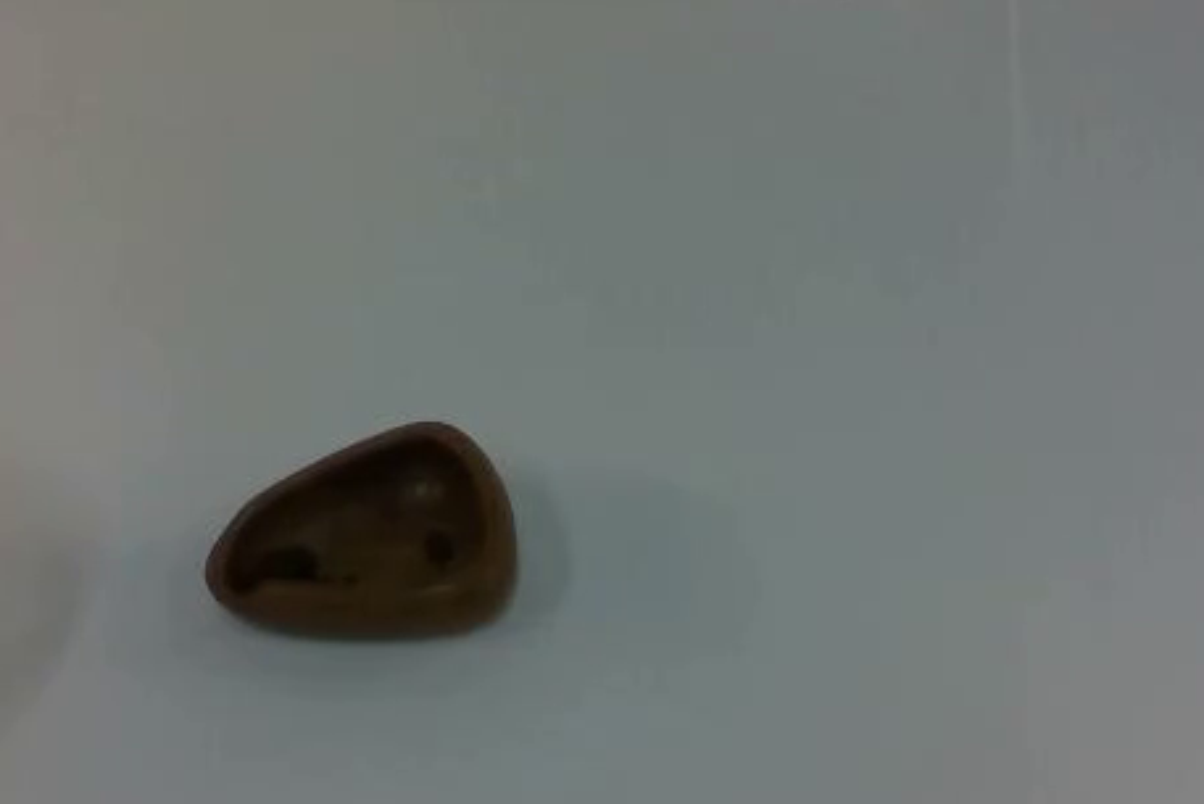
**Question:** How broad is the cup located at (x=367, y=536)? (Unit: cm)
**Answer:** 9.0

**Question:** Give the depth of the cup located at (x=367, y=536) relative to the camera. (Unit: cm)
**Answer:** 50.8

